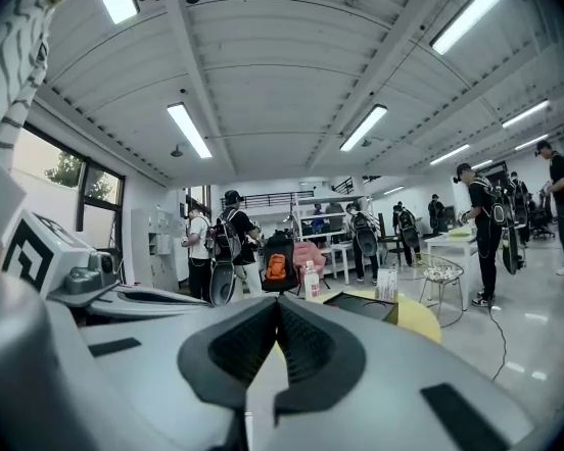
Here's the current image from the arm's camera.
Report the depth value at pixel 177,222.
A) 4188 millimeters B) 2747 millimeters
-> A)
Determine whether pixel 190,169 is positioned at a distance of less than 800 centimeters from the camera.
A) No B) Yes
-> B)
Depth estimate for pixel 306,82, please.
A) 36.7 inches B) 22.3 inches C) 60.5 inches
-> C)
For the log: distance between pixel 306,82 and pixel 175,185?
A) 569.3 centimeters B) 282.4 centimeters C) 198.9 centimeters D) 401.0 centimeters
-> D)
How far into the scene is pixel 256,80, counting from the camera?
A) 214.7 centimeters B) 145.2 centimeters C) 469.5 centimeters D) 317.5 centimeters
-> B)
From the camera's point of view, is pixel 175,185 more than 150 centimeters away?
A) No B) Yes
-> B)
